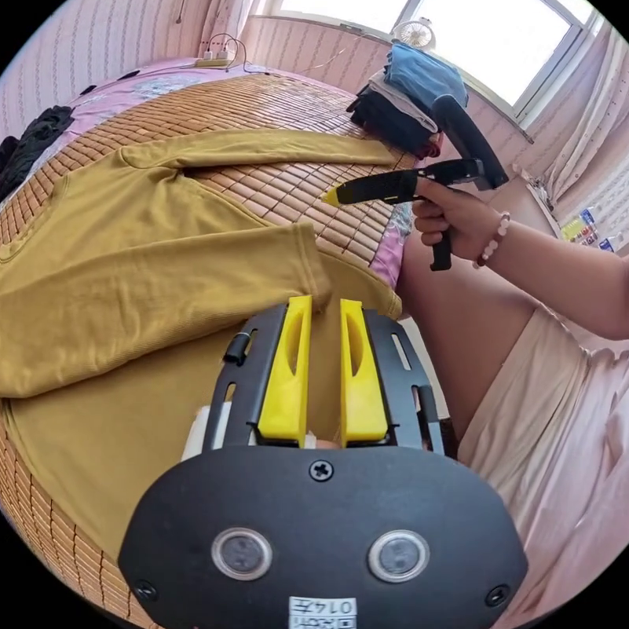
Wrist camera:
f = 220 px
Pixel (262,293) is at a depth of 0.24 m.
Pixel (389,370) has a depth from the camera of 0.08 m.
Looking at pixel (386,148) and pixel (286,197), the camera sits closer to pixel (286,197).
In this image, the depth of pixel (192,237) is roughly 0.23 m.
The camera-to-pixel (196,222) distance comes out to 0.25 m.
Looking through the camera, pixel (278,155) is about 0.34 m away.
